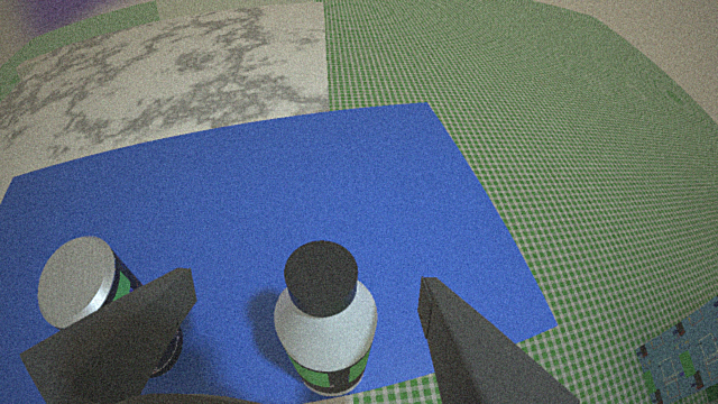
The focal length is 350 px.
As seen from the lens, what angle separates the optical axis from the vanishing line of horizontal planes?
49 degrees
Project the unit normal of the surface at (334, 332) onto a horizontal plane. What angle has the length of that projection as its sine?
66 degrees
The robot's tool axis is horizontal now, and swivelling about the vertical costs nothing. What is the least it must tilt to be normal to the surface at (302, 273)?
90 degrees
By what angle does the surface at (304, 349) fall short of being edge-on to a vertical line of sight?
24 degrees
